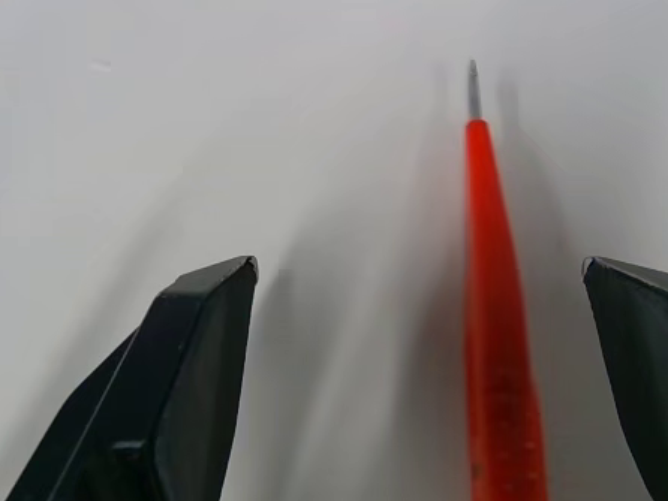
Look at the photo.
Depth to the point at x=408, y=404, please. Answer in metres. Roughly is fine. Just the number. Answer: 0.11
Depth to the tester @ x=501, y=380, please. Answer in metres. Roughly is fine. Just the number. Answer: 0.10
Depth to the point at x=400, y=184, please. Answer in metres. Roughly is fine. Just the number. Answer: 0.13
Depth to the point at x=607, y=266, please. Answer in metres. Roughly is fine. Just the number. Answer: 0.10
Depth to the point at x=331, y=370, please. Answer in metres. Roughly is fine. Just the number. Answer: 0.11
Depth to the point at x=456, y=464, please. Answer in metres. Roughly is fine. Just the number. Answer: 0.10
